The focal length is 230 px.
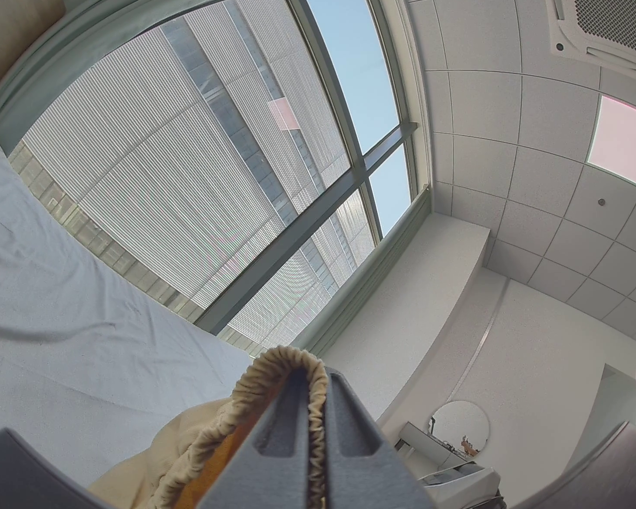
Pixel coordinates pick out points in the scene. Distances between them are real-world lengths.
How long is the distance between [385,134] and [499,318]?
8.192 feet

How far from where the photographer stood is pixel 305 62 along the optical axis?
1.17 metres

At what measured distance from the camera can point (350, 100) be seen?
1537mm

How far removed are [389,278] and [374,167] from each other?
1171 mm

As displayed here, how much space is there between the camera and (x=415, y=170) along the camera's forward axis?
8.006 ft

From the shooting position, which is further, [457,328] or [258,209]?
[457,328]

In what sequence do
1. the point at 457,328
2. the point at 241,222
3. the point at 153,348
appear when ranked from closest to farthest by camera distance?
the point at 153,348 < the point at 241,222 < the point at 457,328

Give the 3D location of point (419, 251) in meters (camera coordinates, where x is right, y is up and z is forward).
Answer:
(1.156, 0.037, 2.440)

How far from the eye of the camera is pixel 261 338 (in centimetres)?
163.7

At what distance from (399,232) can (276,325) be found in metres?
1.52

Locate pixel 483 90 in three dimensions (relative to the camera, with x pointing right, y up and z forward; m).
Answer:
(1.324, 1.290, 1.287)

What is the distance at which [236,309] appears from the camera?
130.5 cm

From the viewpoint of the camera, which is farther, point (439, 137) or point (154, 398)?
point (439, 137)

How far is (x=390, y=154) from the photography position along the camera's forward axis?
1873mm

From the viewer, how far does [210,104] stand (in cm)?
91.8

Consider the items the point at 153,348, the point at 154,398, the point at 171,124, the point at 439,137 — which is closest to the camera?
the point at 154,398

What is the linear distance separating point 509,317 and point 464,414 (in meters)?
1.28

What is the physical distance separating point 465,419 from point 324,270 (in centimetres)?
219.0

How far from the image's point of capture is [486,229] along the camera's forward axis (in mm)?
2255

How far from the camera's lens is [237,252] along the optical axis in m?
1.35

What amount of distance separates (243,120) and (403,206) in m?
2.07

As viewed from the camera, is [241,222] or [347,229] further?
[347,229]

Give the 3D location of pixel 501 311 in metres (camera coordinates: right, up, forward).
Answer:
(2.272, -0.701, 2.282)
